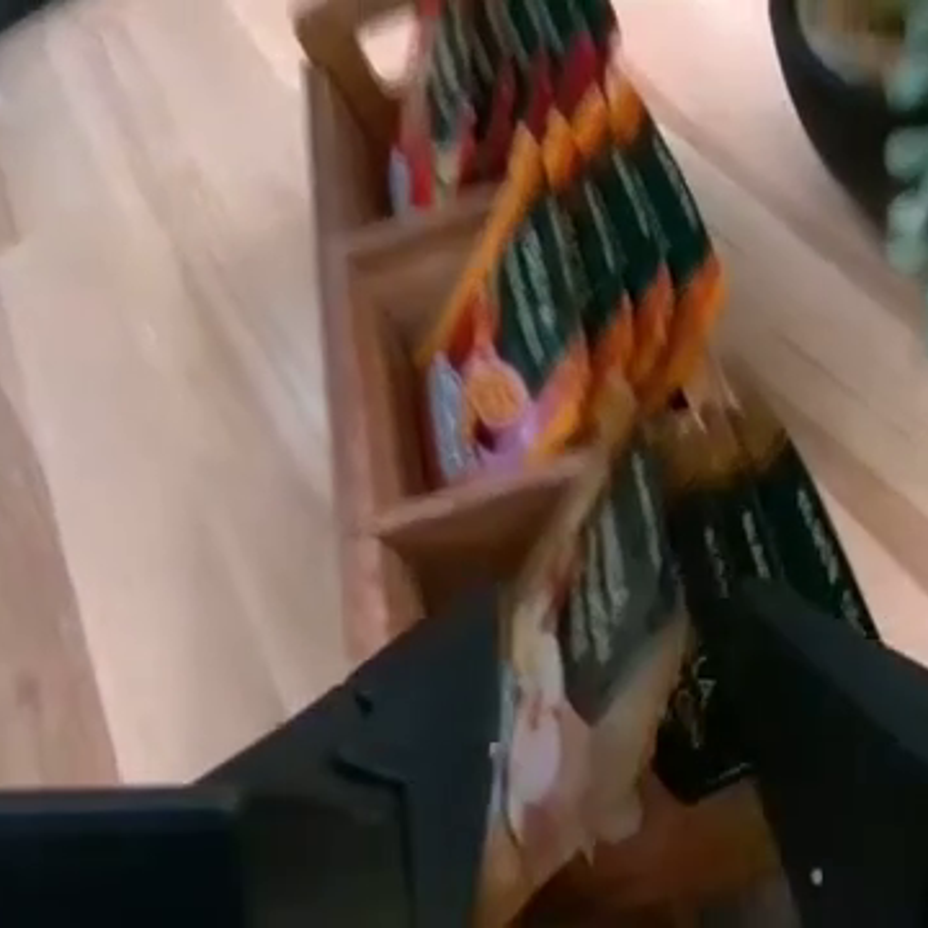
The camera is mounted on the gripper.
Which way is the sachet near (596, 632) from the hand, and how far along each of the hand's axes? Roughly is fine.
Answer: left 0 cm / down 1 cm / forward 1 cm
